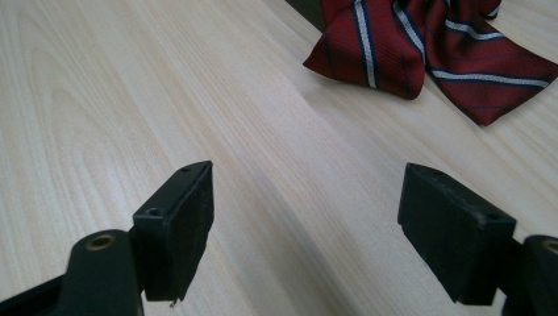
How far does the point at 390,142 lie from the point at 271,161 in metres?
0.066

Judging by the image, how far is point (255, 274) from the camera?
0.438 feet

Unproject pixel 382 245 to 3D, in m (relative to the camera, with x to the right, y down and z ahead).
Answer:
(0.050, 0.042, 0.136)

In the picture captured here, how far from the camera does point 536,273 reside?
56mm

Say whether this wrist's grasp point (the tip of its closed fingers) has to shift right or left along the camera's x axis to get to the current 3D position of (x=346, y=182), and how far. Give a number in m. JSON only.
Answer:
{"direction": "right", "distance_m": 0.027}

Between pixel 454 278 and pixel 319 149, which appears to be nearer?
pixel 454 278

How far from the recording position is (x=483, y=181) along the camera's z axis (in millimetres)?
147

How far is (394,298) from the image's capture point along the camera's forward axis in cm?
12.8

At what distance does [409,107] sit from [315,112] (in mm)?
55

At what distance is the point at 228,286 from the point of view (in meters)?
0.132

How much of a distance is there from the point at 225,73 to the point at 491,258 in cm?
15.9

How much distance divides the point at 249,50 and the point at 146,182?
0.102 meters

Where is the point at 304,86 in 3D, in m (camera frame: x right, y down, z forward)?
(0.016, -0.043, 0.173)

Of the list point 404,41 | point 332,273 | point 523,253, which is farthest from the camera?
point 404,41

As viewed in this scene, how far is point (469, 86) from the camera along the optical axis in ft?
0.520

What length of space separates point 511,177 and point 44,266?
0.783ft

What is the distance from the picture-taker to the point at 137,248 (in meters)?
0.065

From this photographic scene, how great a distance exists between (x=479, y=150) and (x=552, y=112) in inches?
2.02

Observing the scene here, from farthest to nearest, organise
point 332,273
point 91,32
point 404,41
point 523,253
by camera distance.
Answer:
point 91,32, point 404,41, point 332,273, point 523,253

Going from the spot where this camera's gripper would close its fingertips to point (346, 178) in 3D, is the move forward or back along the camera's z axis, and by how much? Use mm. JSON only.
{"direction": "forward", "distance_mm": 37}

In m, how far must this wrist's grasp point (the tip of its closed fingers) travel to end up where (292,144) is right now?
0.048

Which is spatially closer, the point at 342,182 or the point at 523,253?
the point at 523,253

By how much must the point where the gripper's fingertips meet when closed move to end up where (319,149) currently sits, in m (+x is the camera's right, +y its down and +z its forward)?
(0.013, -0.011, 0.044)

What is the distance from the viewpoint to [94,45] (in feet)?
0.629

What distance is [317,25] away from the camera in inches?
7.46

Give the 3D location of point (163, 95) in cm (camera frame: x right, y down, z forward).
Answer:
(-7.0, -3.8, 17.4)

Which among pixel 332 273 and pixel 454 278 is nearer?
pixel 454 278
